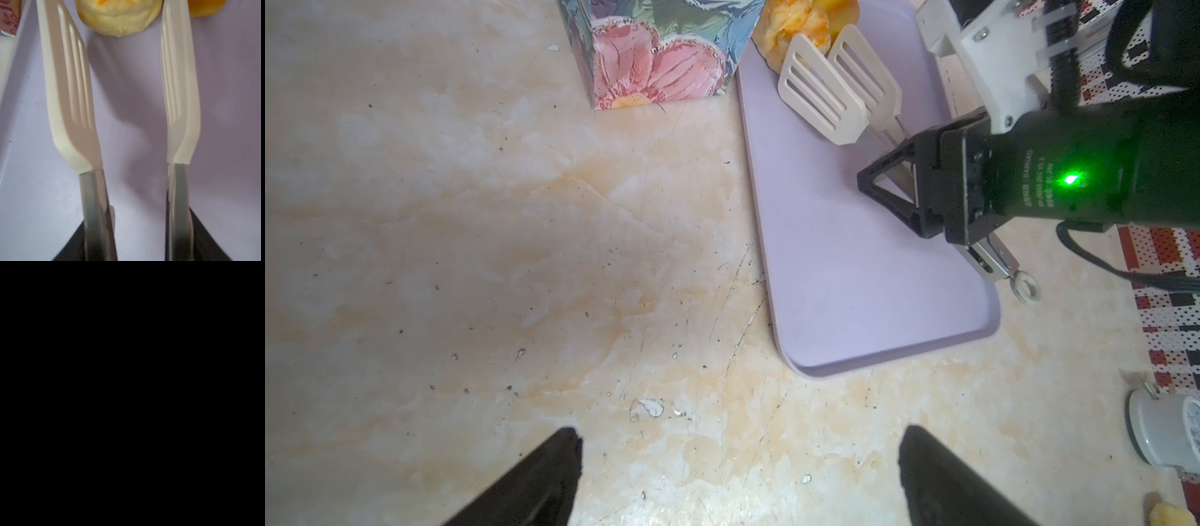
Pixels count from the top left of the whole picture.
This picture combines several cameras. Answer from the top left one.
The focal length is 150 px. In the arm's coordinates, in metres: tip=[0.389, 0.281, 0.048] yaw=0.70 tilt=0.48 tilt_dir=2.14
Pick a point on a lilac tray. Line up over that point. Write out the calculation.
Lilac tray: at (245, 110)
Going straight down, the gripper lands at: (134, 190)
Gap right in the picture ≈ 0.093 m
Gap up in the picture ≈ 0.061 m
Picture right, in the arm's axes = (cos(yaw), sin(yaw)) = (cos(0.70), sin(0.70)) = (0.765, 0.644)
Picture up, in the arm's axes = (-sin(yaw), cos(yaw)) = (-0.644, 0.765)
Move = gap right · picture right + gap up · picture up = 0.093 · (0.765, 0.644) + 0.061 · (-0.644, 0.765) = (0.032, 0.107) m
New position = tip + move = (0.389, 0.281) + (0.032, 0.107) = (0.421, 0.388) m
Length of the move = √(0.032² + 0.107²) = 0.112 m
Lined up before the move (within 0.02 m)? 0.112 ≥ 0.02, so no
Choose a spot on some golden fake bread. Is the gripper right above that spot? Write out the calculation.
Golden fake bread: at (118, 13)
Going straight down, the gripper lands at: (134, 190)
Gap right in the picture ≈ -0.011 m
Gap up in the picture ≈ 0.113 m
Picture right, in the arm's axes = (cos(yaw), sin(yaw)) = (cos(0.70), sin(0.70)) = (0.765, 0.644)
Picture up, in the arm's axes = (-sin(yaw), cos(yaw)) = (-0.644, 0.765)
Move = gap right · picture right + gap up · picture up = -0.011 · (0.765, 0.644) + 0.113 · (-0.644, 0.765) = (-0.081, 0.079) m
New position = tip + move = (0.389, 0.281) + (-0.081, 0.079) = (0.308, 0.360) m
Length of the move = √((-0.081)² + 0.079²) = 0.113 m
Lined up (within 0.02 m)? 0.113 ≥ 0.02, so no
